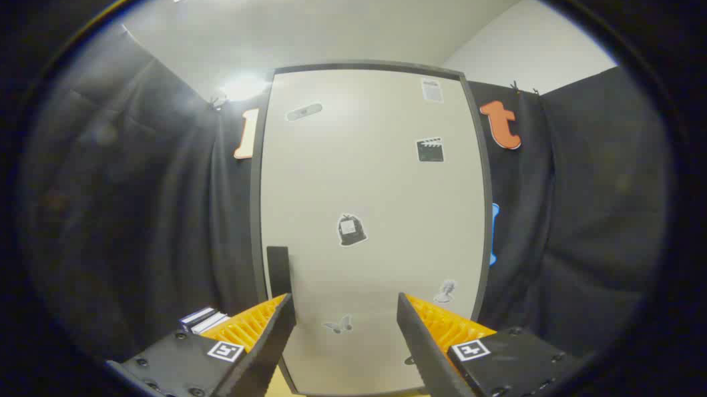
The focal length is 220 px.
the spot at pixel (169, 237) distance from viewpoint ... 71 cm
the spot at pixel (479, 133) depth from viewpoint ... 32 cm
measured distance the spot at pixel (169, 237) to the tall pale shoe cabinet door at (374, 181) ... 97 cm
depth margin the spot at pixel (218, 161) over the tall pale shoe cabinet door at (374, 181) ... 63 cm
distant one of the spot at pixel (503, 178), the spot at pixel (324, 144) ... the spot at pixel (503, 178)
